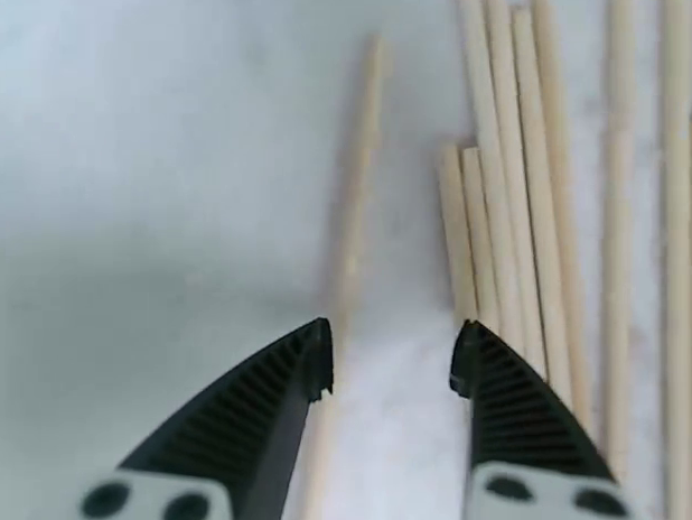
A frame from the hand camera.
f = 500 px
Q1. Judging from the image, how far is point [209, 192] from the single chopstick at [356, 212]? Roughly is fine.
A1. ~4 cm

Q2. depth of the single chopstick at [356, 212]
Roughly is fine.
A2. ~14 cm

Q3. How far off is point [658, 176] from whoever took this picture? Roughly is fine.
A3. ~14 cm

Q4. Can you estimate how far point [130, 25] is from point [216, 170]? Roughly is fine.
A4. ~4 cm

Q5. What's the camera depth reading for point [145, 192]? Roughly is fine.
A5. ~13 cm

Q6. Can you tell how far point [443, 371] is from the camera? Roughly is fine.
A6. ~14 cm

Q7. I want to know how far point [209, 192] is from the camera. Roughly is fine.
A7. ~13 cm

